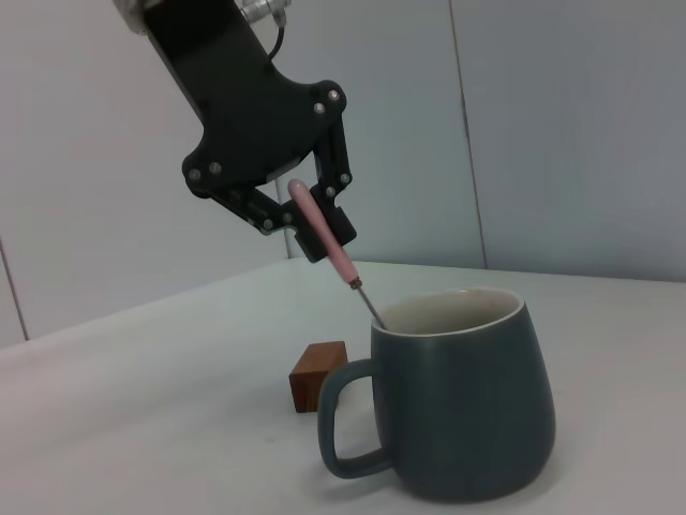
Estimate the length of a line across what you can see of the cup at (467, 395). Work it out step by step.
Real size: about 12.1 cm
Edges: (319, 412), (549, 386)
Size in pixels = sqrt((549 - 319)^2 + (412 - 386)^2) = 231 px
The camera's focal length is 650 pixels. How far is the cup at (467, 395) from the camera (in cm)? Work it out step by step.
Distance = focal length * real size / size in pixels = 650 * 12.1 / 231 = 34.0 cm
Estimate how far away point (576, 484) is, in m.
0.334
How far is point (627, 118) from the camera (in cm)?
61.6
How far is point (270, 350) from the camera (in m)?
0.635
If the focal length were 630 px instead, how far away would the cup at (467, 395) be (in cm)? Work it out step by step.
Distance = focal length * real size / size in pixels = 630 * 12.1 / 231 = 33.0 cm
